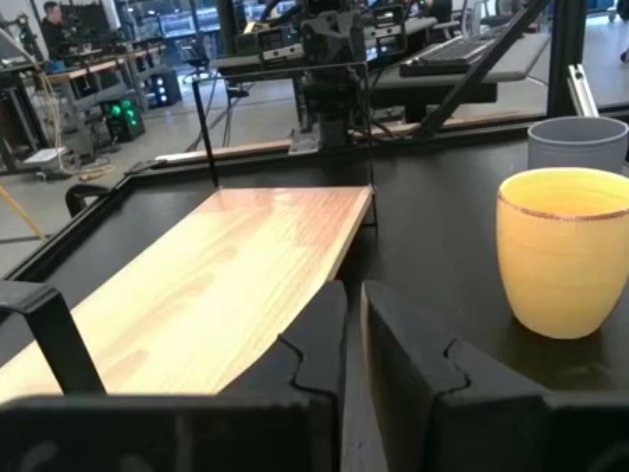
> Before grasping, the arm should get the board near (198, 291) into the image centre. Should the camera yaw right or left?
Left
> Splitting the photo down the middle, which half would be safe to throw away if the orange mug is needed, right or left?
Left
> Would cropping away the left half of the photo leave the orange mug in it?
Yes
